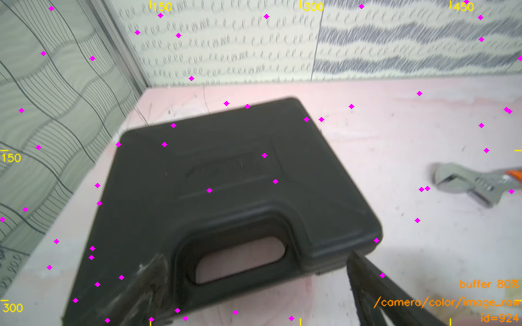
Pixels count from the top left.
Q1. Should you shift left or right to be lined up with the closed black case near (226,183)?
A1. Left.

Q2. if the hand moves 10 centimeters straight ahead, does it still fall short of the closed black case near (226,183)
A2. No.

